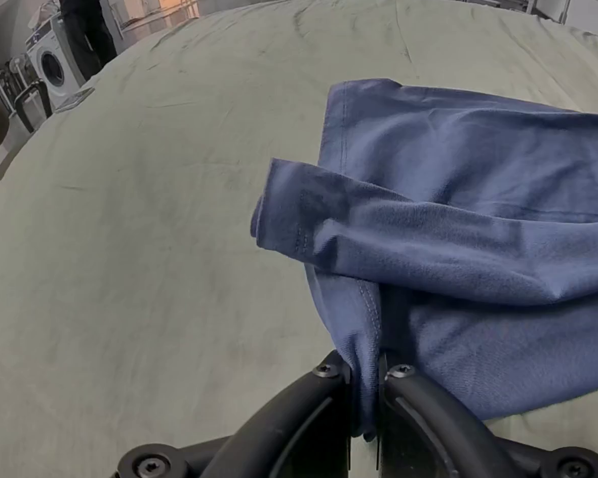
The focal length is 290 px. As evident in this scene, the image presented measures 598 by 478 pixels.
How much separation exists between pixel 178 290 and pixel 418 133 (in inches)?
7.99

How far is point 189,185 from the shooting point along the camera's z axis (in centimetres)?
23.3

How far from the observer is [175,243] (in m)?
0.201

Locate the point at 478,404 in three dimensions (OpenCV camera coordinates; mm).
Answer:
(79, 80, 102)

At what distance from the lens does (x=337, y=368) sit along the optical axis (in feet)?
0.300

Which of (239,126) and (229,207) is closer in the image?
(229,207)

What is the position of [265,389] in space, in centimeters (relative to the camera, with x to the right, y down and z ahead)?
(-2.0, 7.6, 13.7)

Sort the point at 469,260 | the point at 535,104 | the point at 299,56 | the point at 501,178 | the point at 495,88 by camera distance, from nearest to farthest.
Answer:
the point at 469,260
the point at 501,178
the point at 535,104
the point at 495,88
the point at 299,56

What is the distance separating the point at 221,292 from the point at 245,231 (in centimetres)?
4.5

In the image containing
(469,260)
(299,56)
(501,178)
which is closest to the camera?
(469,260)

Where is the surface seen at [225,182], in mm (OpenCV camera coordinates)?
(-59, -44, 225)

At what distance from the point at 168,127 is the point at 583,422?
1.433 feet

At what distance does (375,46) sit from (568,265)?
1.216ft

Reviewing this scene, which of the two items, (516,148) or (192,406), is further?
(516,148)

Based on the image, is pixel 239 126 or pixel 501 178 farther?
pixel 239 126

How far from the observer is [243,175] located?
0.737 ft

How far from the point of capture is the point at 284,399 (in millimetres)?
76

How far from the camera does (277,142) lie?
0.788ft

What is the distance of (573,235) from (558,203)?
0.033m

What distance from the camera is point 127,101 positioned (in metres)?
0.392

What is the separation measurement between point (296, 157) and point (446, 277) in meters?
0.151

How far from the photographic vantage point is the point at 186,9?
401.8 centimetres

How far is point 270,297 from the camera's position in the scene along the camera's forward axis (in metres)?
0.164
